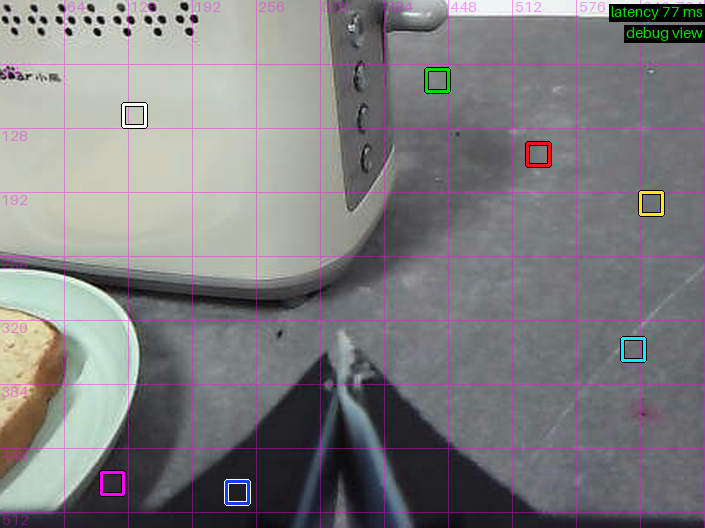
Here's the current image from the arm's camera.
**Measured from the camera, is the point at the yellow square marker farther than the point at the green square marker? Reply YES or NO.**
NO

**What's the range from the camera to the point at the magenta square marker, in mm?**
281

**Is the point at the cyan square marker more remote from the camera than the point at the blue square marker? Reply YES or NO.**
YES

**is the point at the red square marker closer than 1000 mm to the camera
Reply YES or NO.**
YES

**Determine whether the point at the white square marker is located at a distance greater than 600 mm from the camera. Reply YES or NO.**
NO

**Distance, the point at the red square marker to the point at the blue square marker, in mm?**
428

